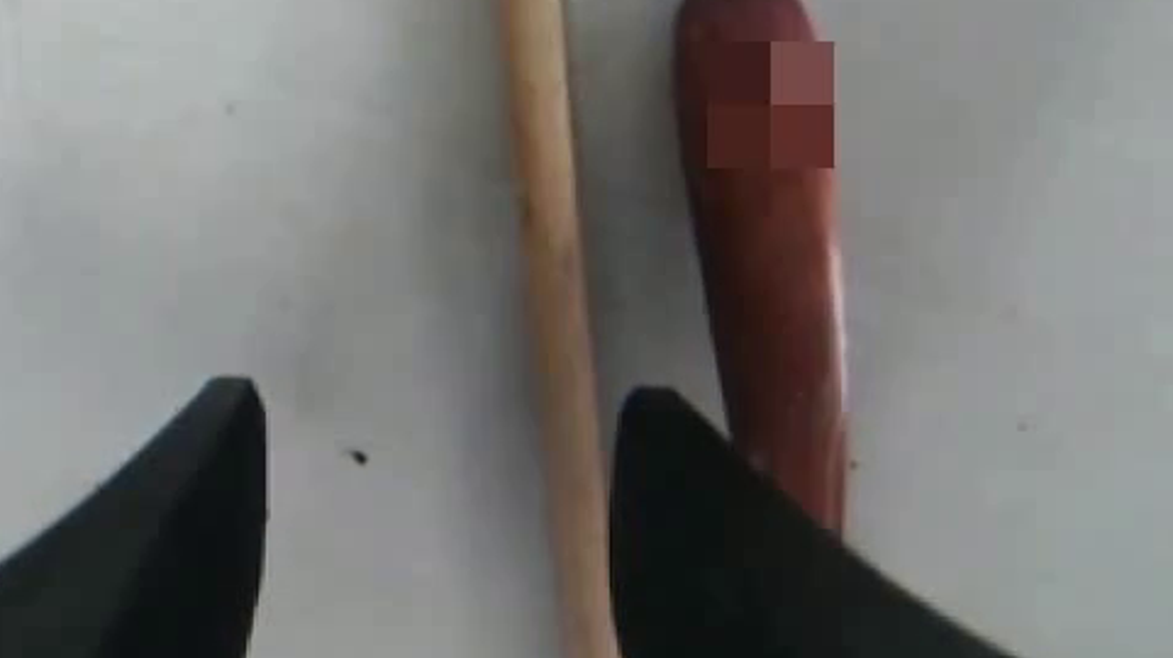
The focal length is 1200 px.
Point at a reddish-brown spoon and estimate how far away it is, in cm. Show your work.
Position in the image: (766, 244)
Opposite edges: (698, 255), (839, 250)
Span in the image = √((839 − 698)² + (255 − 250)²) = 141 px
Real span ≈ 1.6 cm
Distance = focal length × real span / span in the image = 1200 × 1.6 / 141 = 13.6 cm
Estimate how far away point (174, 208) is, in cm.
13.7
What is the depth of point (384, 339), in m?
0.140
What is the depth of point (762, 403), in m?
0.138
